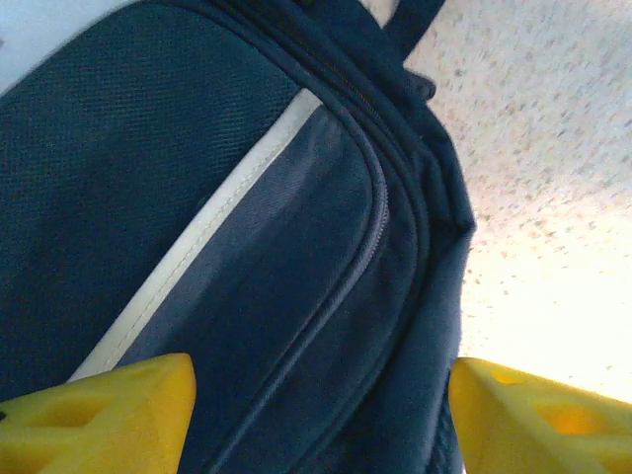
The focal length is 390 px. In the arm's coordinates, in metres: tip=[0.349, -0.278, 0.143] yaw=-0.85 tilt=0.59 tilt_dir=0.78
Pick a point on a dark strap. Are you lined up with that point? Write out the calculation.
Dark strap: pixel (411, 20)
Going straight down, the gripper lands at: (331, 324)
Offset right in the image ≈ 0.049 m
Offset up in the image ≈ 0.178 m
Image right, in the arm's axes = (cos(yaw), sin(yaw)) = (cos(-0.85), sin(-0.85)) = (0.660, -0.751)
Image up, in the arm's axes = (-sin(yaw), cos(yaw)) = (0.751, 0.660)
Move = offset right · image right + offset up · image up = 0.049 · (0.660, -0.751) + 0.178 · (0.751, 0.660) = (0.166, 0.081) m
Goal = tip + move = (0.349, -0.278) + (0.166, 0.081) = (0.515, -0.197) m
Length of the move = √(0.166² + 0.081²) = 0.185 m
Lined up (within 0.02 m)? 0.185 ≥ 0.02, so no
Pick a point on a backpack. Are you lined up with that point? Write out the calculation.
Backpack: pixel (301, 148)
Going straight down, the gripper lands at: (331, 324)
Offset right in the image ≈ -0.009 m
Offset up in the image ≈ 0.072 m
Image right, in the arm's axes = (cos(yaw), sin(yaw)) = (cos(-0.85), sin(-0.85)) = (0.660, -0.751)
Image up, in the arm's axes = (-sin(yaw), cos(yaw)) = (0.751, 0.660)
Move = offset right · image right + offset up · image up = -0.009 · (0.660, -0.751) + 0.072 · (0.751, 0.660) = (0.048, 0.054) m
Goal = tip + move = (0.349, -0.278) + (0.048, 0.054) = (0.397, -0.224) m
Length of the move = √(0.048² + 0.054²) = 0.072 m
Lined up (within 0.02 m)? 0.072 ≥ 0.02, so no
